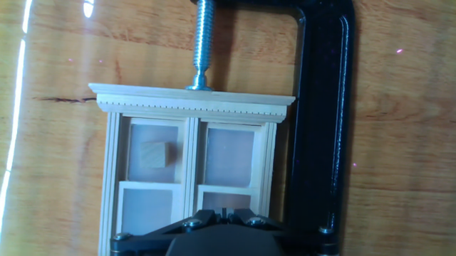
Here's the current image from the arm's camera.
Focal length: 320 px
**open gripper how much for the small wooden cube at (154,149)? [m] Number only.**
0.021

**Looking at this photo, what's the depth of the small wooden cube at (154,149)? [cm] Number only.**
25.5

